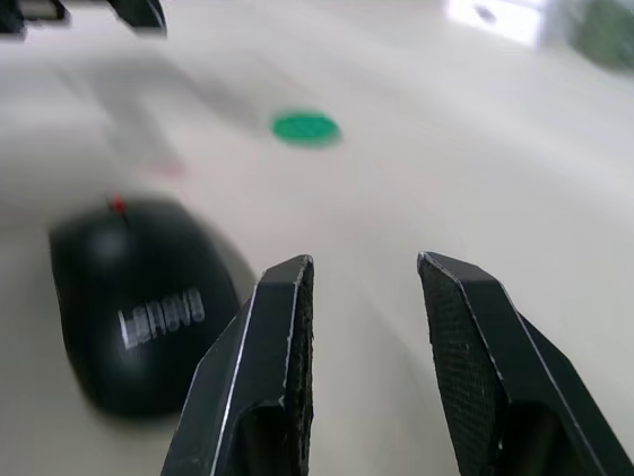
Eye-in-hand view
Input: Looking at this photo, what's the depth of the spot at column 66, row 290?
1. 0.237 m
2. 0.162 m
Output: 2.
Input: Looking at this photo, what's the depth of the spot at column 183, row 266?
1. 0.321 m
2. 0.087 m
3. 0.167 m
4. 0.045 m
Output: 3.
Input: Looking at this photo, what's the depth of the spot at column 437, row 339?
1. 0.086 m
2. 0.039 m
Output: 1.
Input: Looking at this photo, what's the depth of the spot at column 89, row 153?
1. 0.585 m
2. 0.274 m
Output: 2.
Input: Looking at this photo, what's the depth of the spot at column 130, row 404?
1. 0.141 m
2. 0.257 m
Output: 1.
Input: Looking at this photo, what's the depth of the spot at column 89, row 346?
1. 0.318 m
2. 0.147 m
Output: 2.
